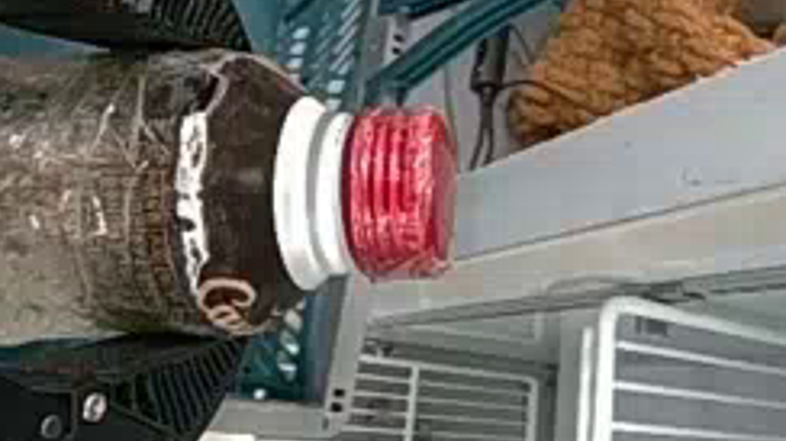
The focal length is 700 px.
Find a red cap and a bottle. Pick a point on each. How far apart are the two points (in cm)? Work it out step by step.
Red cap: pixel (401, 149), depth ≈ 13.8 cm
Bottle: pixel (140, 194), depth ≈ 13.9 cm
Difference in the image plane ≈ 5.3 cm
Depth difference = 13.9 - 13.8 = 0.1 cm
Straight-line distance = sqrt(difference in the image plane^2 + depth difference^2) = sqrt(5.3^2 + 0.1^2) = 5.3 cm
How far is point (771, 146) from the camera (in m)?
0.190
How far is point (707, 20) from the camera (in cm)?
98.5
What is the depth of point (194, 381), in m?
0.149
